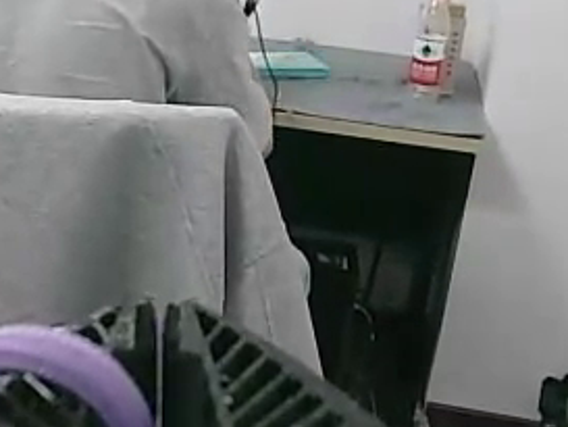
The point at (165,144) is how far from the camera, in inches?
Answer: 27.2 in
Measure how far the point at (452,248) and the point at (165,144) are from each other. Answer in inches.
Answer: 47.5 in
Identify whichever of the point at (281,38) and the point at (288,332) lies farther from the camera.
Answer: the point at (281,38)
What's the z-distance of the point at (252,142) from the camera, in inches?
Answer: 28.9 in
Give me the range from the camera to the point at (325,188). Answer in inches.
Answer: 71.5 in
Say the depth of the point at (65,26). Answer in inches.
Answer: 35.2 in
Is it more than 200 in from the camera to the point at (452,248)? Reply YES or NO.
Answer: NO
